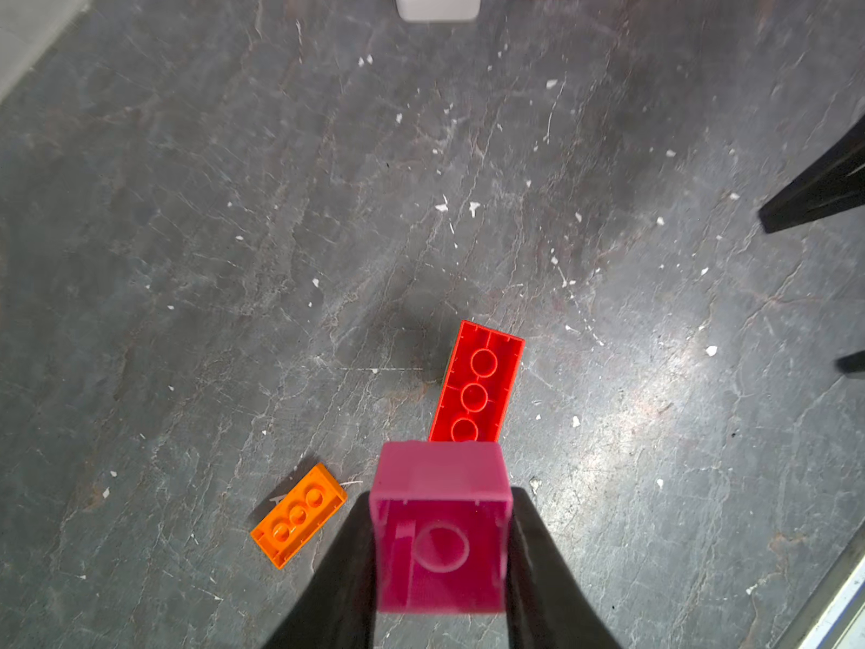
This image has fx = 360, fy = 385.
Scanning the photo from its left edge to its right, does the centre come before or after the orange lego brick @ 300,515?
after
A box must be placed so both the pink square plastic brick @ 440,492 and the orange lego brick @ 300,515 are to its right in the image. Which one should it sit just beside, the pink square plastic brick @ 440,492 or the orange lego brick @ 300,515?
the orange lego brick
